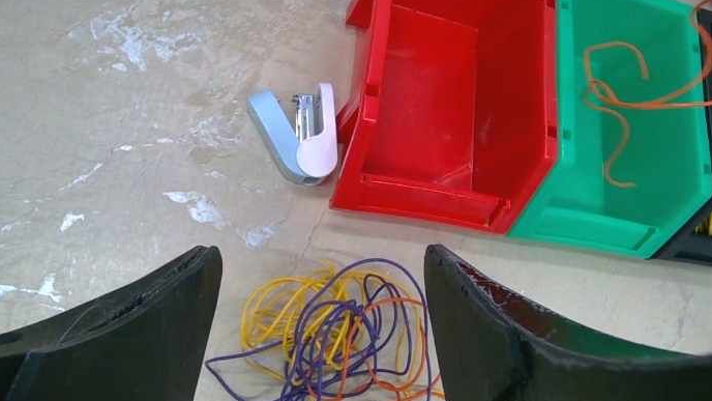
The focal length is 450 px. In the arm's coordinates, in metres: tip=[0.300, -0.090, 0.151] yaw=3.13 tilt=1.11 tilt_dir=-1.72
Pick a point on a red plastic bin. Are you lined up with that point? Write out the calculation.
Red plastic bin: pixel (448, 114)
Going straight down, the gripper lands at: (268, 276)
Offset right in the picture ~ 0.128 m
Offset up in the picture ~ 0.121 m
Picture right, in the arm's axes = (cos(yaw), sin(yaw)) = (cos(3.13), sin(3.13)) = (-1.000, 0.012)
Picture up, in the arm's axes = (-sin(yaw), cos(yaw)) = (-0.012, -1.000)
Move = offset right * picture right + offset up * picture up = 0.128 * (-1.000, 0.012) + 0.121 * (-0.012, -1.000) = (-0.129, -0.119) m
Target = tip + move = (0.300, -0.090) + (-0.129, -0.119) = (0.171, -0.209) m
Distance to move = sqrt((-0.129)**2 + (-0.119)**2) = 0.176 m
Lined up (within 0.02 m)? 0.176 >= 0.02, so no
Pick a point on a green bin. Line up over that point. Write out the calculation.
Green bin: pixel (600, 21)
Going straight down, the gripper lands at: (268, 276)
Offset right in the picture ~ 0.231 m
Offset up in the picture ~ 0.189 m
Picture right, in the arm's axes = (cos(yaw), sin(yaw)) = (cos(3.13), sin(3.13)) = (-1.000, 0.012)
Picture up, in the arm's axes = (-sin(yaw), cos(yaw)) = (-0.012, -1.000)
Move = offset right * picture right + offset up * picture up = 0.231 * (-1.000, 0.012) + 0.189 * (-0.012, -1.000) = (-0.233, -0.186) m
Target = tip + move = (0.300, -0.090) + (-0.233, -0.186) = (0.067, -0.276) m
Distance to move = sqrt((-0.233)**2 + (-0.186)**2) = 0.298 m
Lined up before the move (within 0.02 m)? 0.298 >= 0.02, so no
